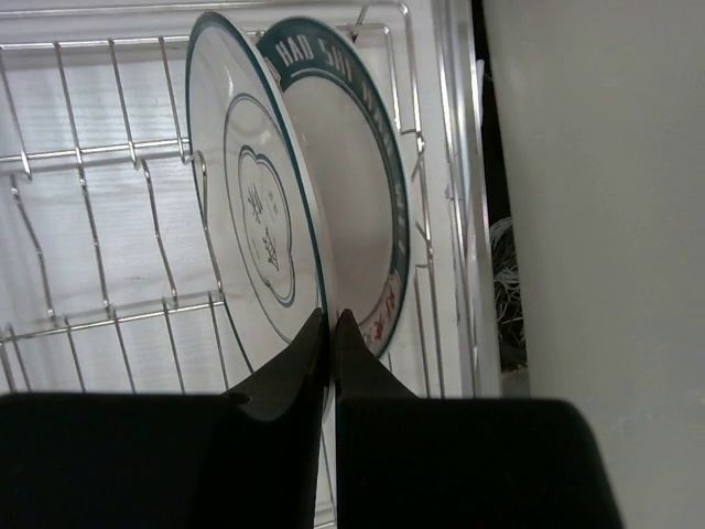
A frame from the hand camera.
the rack at (99, 160) vs the surface at (486, 112) nearer: the rack at (99, 160)
larger camera distance the surface at (250, 182) or the surface at (88, 96): the surface at (88, 96)
the surface at (42, 149) camera range: 27.9 cm
estimated depth of the surface at (686, 376): 24.7 cm
measured depth of the surface at (618, 488): 31.8 cm
